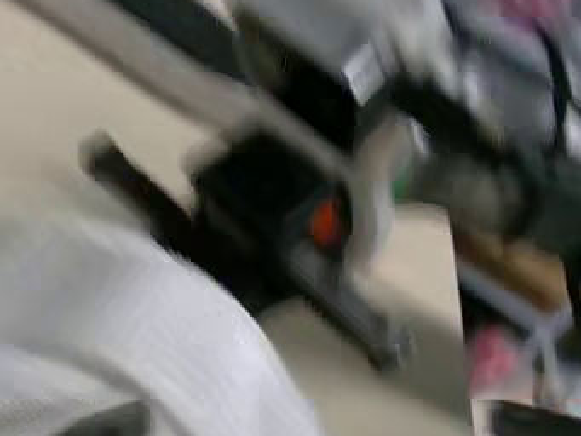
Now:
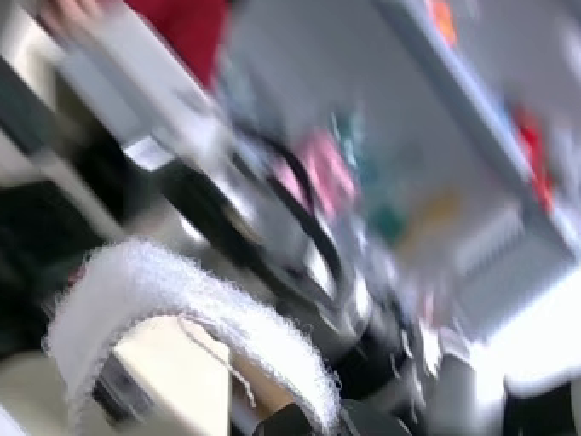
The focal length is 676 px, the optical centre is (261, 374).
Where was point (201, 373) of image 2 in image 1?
[427, 252]
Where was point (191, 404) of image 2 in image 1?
[422, 288]
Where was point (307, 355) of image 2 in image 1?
moved
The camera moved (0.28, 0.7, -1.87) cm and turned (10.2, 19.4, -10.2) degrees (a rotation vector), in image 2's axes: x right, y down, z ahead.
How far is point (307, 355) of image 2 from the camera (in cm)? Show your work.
In image 1: it moved, so can't triangulate
Estimated depth ≈ 8.2 cm
